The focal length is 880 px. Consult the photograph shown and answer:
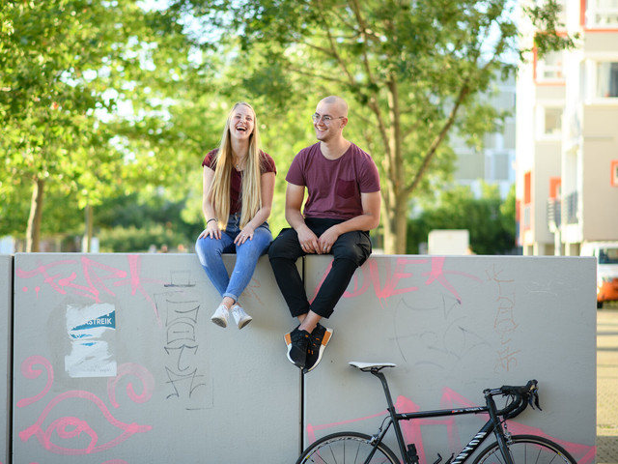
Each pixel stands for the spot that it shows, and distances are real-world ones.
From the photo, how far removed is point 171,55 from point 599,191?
18724 millimetres

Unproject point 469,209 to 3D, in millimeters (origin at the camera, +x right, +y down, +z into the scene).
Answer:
(11679, -1648, 63486)

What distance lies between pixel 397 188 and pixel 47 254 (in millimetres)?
13714

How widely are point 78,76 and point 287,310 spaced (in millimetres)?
12228

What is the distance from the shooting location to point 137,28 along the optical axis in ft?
60.5

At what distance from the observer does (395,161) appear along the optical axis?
61.5 feet

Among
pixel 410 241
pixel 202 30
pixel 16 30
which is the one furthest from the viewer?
pixel 410 241

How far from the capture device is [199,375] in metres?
5.34

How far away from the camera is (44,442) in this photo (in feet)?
17.4

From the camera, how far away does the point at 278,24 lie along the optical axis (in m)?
16.3

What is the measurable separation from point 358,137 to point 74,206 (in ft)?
71.5

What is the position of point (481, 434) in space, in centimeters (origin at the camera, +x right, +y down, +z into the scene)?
(97, 114, 491)

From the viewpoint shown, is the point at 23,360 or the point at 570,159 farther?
the point at 570,159

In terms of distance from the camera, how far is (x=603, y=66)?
105ft

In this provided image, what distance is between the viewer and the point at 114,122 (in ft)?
67.4

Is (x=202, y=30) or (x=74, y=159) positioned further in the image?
(x=74, y=159)

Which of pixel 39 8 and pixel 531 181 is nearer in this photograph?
pixel 39 8

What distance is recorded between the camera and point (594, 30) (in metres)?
31.9

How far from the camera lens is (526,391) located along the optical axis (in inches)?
199

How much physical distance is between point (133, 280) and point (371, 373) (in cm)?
155

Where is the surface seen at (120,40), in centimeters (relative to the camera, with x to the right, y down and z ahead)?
(-400, -406, 1856)

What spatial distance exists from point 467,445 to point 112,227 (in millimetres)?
71647

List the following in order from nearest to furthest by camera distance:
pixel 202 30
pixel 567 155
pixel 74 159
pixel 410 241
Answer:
pixel 202 30 → pixel 74 159 → pixel 567 155 → pixel 410 241
